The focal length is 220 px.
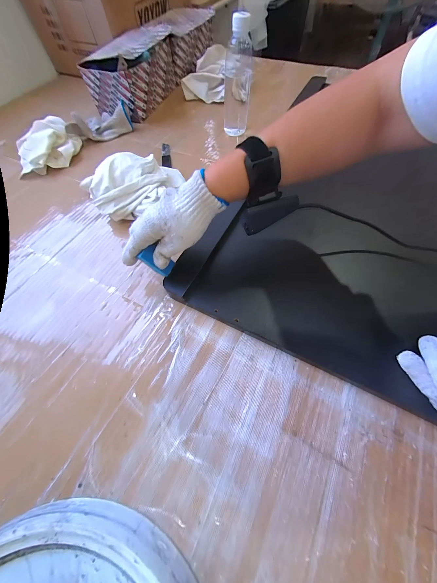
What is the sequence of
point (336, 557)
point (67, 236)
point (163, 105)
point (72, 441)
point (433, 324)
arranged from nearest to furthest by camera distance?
1. point (336, 557)
2. point (72, 441)
3. point (433, 324)
4. point (67, 236)
5. point (163, 105)

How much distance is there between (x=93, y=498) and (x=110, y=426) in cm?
6.2

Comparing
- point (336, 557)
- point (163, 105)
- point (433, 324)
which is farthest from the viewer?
point (163, 105)

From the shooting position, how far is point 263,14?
4.035 feet

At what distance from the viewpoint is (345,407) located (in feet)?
0.828

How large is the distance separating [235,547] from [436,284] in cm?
39.8

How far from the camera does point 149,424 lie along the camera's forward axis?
25.1cm

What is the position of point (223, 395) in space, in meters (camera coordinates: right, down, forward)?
(0.006, 0.127, 0.265)

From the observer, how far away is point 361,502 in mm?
213

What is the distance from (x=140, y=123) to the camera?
0.607 meters

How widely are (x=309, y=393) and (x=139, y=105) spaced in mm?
774

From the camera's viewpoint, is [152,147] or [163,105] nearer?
[152,147]

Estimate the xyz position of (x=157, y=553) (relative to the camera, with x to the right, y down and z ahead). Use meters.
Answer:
(-0.053, 0.225, 0.186)

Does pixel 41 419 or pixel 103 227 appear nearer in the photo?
pixel 41 419

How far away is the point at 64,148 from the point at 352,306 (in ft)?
2.266

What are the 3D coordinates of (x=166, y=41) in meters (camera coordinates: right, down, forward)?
(-0.146, -0.710, 0.612)

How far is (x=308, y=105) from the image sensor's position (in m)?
0.219

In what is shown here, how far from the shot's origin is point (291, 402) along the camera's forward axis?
0.256 metres

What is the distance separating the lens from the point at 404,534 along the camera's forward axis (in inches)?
7.92

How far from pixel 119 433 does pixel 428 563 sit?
315mm

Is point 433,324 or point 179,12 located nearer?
point 433,324

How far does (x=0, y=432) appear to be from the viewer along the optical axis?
25.6cm

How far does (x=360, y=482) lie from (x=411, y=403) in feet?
0.332
